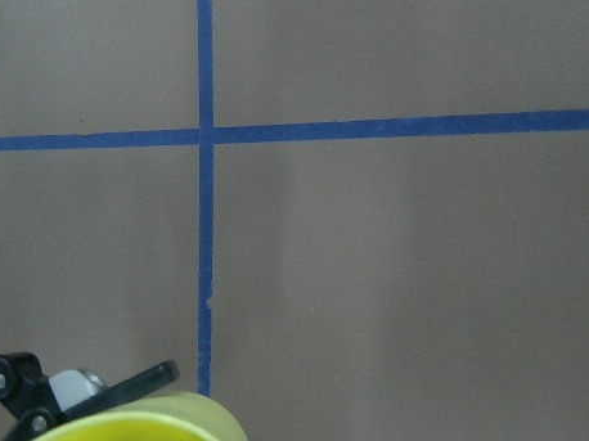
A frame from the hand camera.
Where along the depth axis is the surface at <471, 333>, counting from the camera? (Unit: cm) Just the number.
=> 31.2
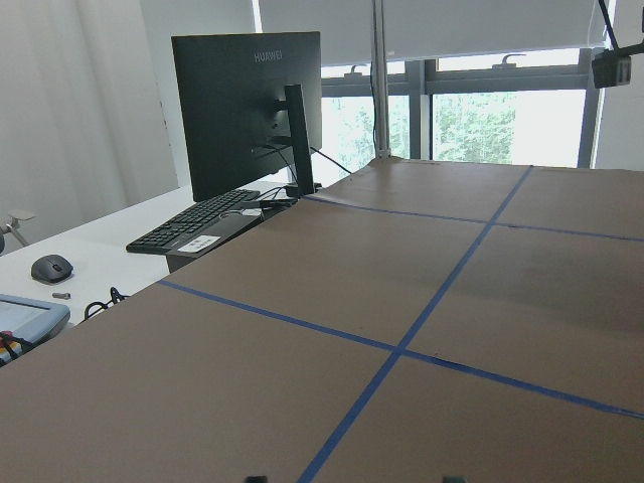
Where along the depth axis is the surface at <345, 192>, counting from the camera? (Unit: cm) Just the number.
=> 103.8
